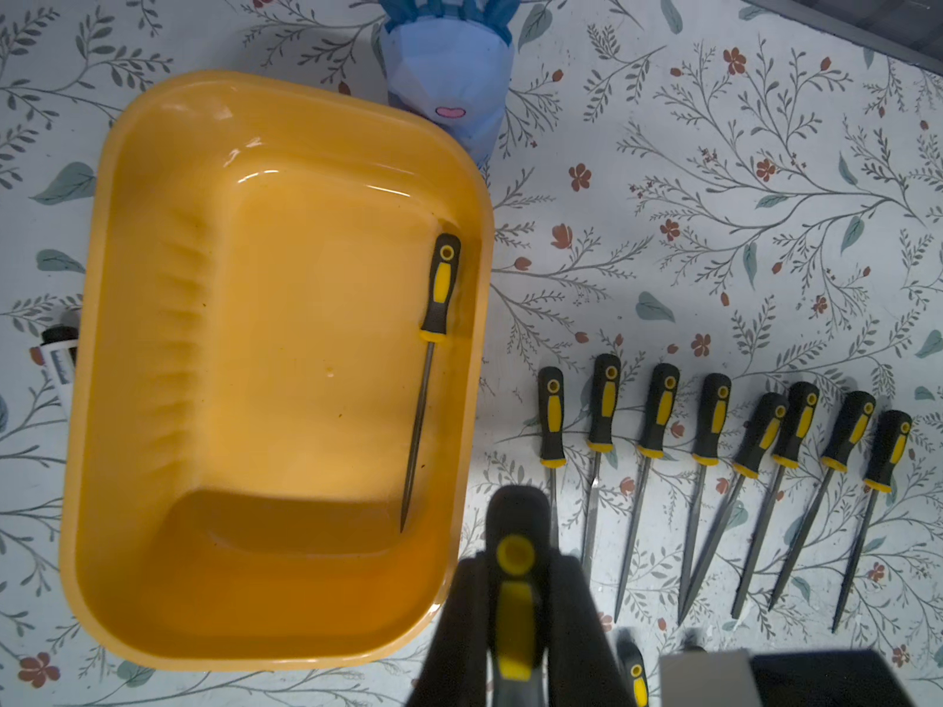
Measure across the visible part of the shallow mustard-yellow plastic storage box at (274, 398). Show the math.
Real span ≈ 24.6 cm
Opposite edges: (246, 668), (308, 88)
Apparent span = √((308 - 246)² + (668 - 88)²) = 583 px
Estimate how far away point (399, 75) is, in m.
0.166
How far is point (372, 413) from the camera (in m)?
0.244
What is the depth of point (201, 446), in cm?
22.4
